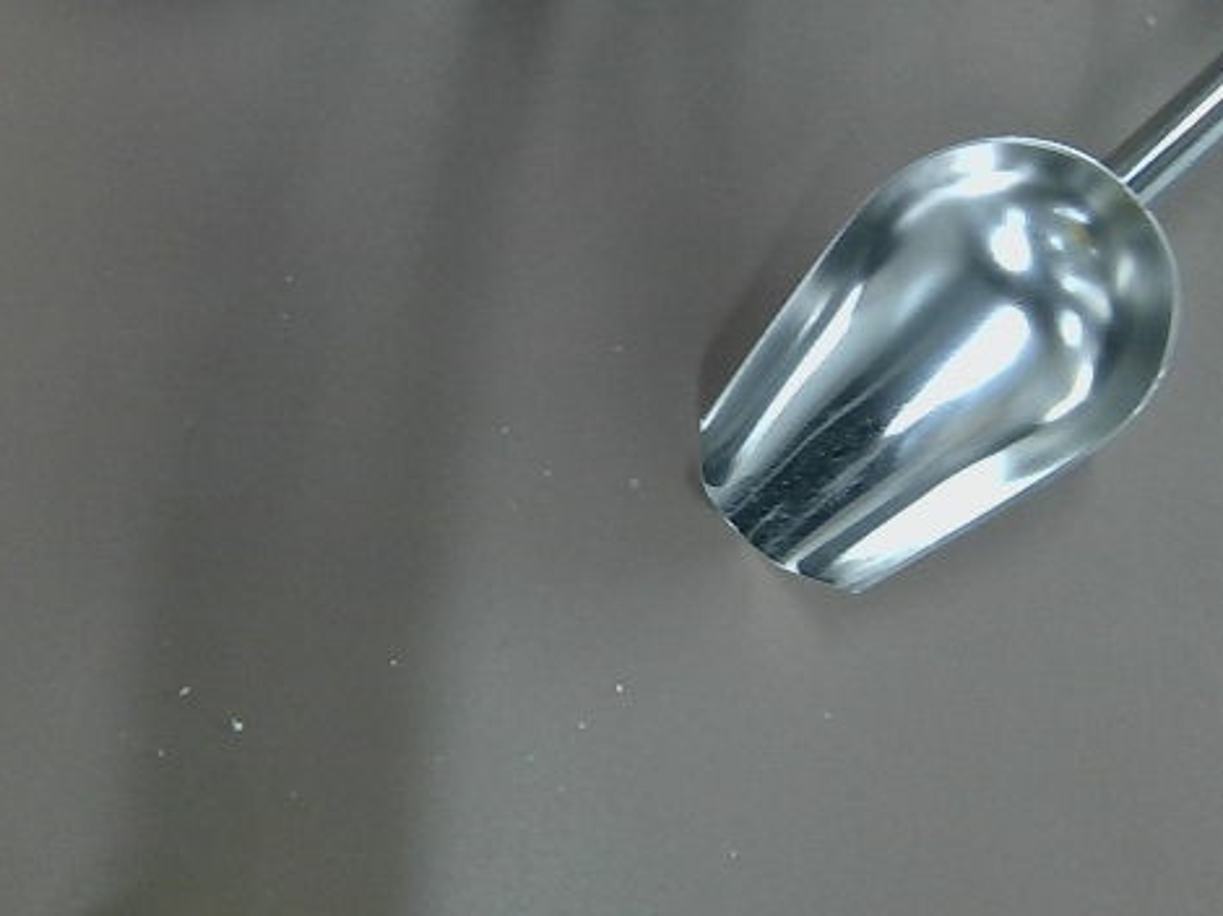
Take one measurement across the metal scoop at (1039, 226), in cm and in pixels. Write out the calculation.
Physical size ≈ 8.3 cm
Opposite edges: (959, 146), (1169, 356)
Size in pixels = √((1169 - 959)² + (356 - 146)²) = 297 px
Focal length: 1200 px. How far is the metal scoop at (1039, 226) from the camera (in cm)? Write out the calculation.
Depth = focal length · physical size / size in pixels = 1200 · 8.3 / 297 = 33.5 cm
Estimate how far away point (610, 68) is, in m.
0.380
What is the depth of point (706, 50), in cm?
38.1
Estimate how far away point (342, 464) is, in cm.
37.3
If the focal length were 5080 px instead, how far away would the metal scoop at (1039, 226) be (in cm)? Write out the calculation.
Depth = focal length · physical size / size in pixels = 5080 · 8.3 / 297 = 142.0 cm
